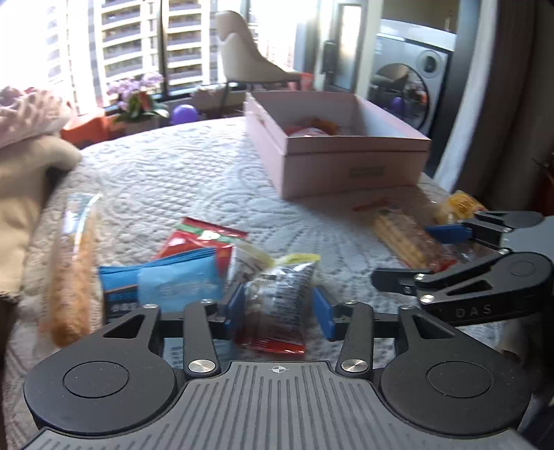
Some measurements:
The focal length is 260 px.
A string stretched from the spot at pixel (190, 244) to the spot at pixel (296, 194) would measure 5 inches.
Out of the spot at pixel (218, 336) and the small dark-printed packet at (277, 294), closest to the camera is the spot at pixel (218, 336).
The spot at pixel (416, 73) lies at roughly 48 inches from the camera.
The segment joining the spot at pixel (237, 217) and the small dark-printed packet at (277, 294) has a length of 5 inches.
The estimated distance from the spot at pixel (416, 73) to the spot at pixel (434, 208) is 59 inches.
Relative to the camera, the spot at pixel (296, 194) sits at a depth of 11 inches.
